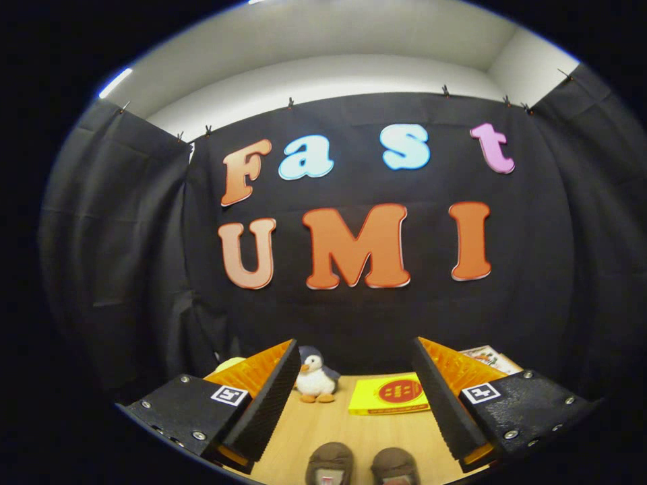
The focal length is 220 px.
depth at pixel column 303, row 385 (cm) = 51.0
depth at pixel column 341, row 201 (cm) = 79.2
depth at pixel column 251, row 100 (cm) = 111.4
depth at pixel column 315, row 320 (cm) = 78.3
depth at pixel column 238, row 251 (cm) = 91.9
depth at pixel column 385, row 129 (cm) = 78.0
